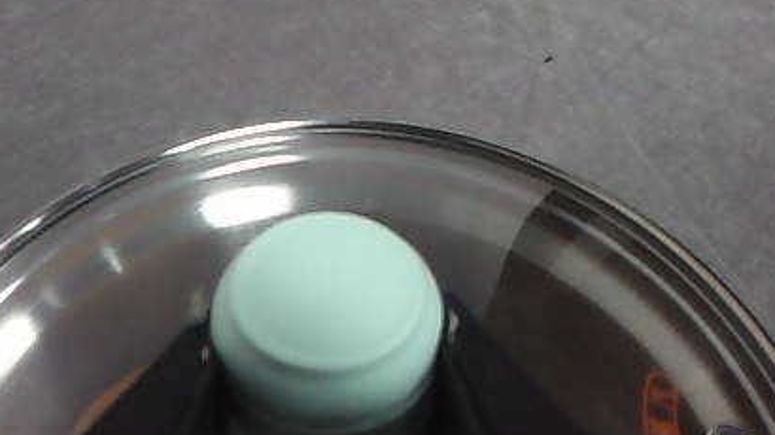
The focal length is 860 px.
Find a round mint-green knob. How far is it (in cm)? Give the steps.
Location: (326, 311)
Endpoints: (210, 322), (441, 322)
Size in the image = 441 − 210 = 231 px
Real size ≈ 2.9 cm
Depth = focal length × real size ÷ size in the image = 860 × 2.9 ÷ 231 = 10.8 cm
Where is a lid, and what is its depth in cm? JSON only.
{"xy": [615, 320], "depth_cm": 16.6}
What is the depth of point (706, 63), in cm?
44.3
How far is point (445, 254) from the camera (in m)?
0.183
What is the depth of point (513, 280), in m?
0.177
